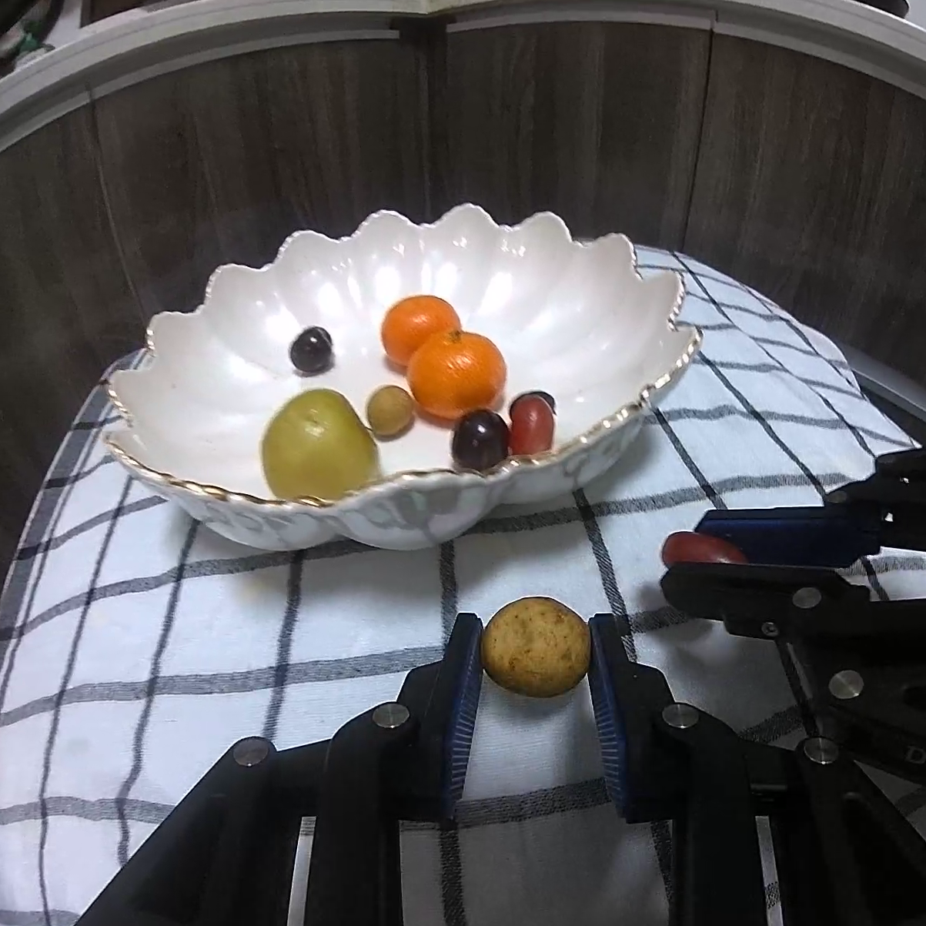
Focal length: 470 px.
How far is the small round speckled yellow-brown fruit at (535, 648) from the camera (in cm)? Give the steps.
True size ≈ 2.5 cm
Endpoints: (535, 596), (535, 697)
Size in the image = 697 - 596 = 101 px
Distance from the camera = focal length × true size / size in the image = 470 × 2.5 / 101 = 11.6 cm
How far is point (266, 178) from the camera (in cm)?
36.4
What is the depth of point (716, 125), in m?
0.335
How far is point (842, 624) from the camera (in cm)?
8.4
